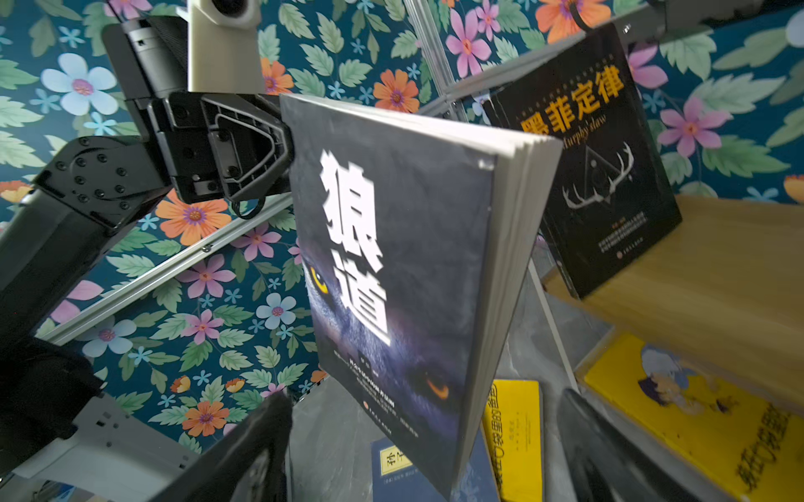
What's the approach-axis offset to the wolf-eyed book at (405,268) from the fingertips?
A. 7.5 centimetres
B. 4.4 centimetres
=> B
